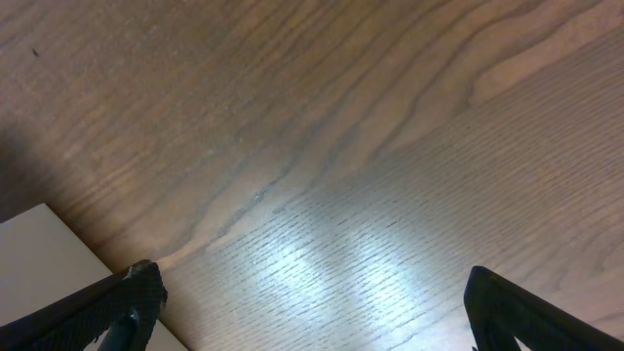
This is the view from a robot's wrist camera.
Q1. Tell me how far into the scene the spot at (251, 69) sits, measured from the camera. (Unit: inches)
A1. 8.1

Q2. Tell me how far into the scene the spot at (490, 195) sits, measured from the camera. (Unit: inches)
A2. 9.3

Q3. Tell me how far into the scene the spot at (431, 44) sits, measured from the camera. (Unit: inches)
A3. 7.9

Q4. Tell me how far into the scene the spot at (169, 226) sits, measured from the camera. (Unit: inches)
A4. 9.6

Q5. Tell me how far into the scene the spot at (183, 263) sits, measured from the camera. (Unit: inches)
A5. 10.0

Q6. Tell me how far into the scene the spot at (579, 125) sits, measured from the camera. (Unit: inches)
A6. 8.6

